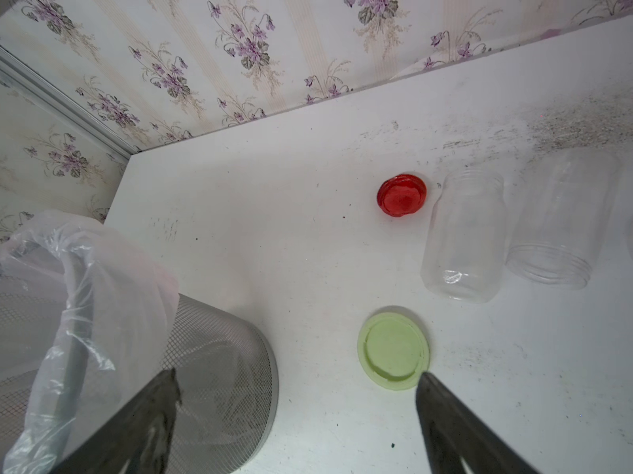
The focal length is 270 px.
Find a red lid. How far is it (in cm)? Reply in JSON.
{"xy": [403, 191], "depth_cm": 38.5}
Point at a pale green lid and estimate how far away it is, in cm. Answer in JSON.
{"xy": [392, 344], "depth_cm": 31.8}
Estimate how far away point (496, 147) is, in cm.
35.7
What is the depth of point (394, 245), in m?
0.366
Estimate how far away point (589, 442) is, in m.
0.230
